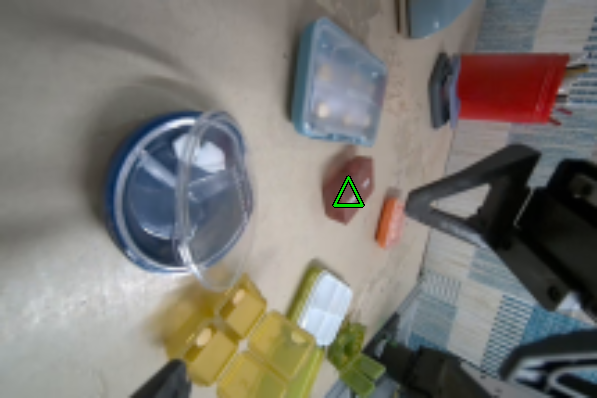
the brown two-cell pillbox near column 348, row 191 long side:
64 mm
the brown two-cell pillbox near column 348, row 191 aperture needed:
40 mm
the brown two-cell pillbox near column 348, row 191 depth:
242 mm
